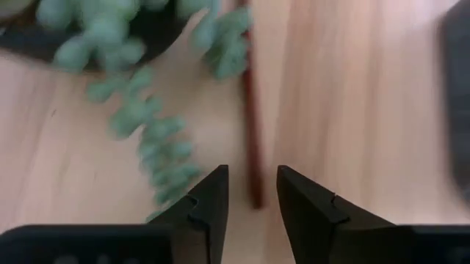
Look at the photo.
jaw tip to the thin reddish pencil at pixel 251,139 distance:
1.9 cm
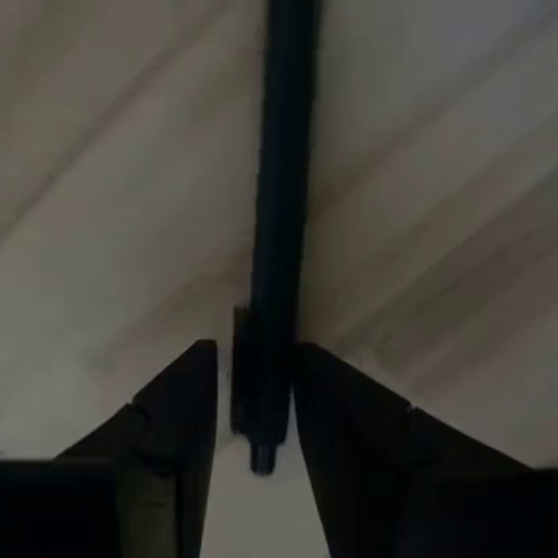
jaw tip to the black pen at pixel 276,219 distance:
3.3 cm
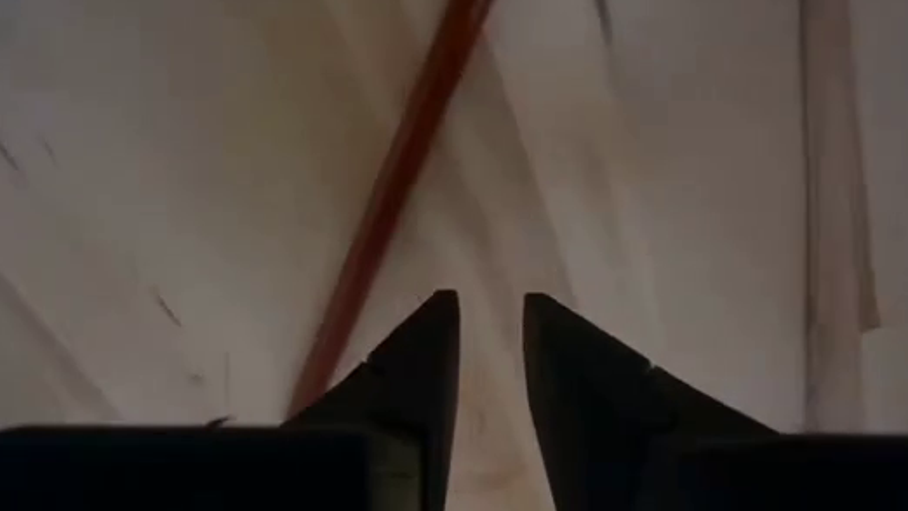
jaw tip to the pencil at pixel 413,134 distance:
4.1 cm
